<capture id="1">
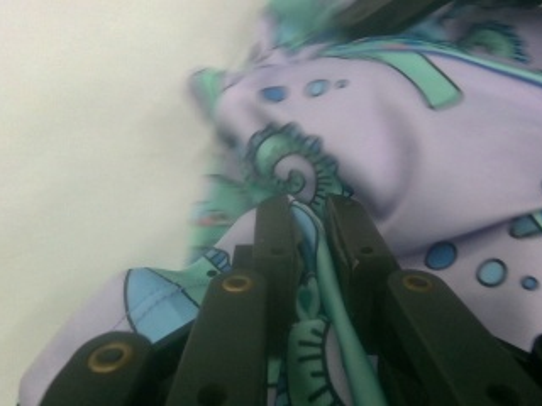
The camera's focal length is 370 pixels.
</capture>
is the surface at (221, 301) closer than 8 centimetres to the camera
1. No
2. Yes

2

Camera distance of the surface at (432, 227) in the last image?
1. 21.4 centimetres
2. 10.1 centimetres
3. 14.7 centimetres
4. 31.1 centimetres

2

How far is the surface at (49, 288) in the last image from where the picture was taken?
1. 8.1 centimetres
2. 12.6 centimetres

2

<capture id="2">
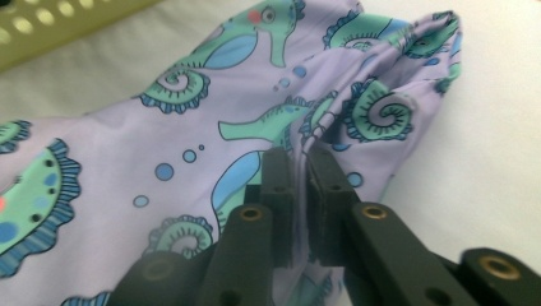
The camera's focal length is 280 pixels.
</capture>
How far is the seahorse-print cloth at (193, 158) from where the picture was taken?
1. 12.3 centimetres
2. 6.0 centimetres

1

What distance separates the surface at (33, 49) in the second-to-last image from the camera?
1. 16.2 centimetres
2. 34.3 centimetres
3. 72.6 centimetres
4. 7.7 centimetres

1

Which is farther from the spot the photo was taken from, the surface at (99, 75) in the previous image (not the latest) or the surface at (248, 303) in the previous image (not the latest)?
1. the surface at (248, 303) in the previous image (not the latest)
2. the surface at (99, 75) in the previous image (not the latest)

2

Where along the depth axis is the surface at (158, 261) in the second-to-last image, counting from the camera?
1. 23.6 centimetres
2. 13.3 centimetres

2

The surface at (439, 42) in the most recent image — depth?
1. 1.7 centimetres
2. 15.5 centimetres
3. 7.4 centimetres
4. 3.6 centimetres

2

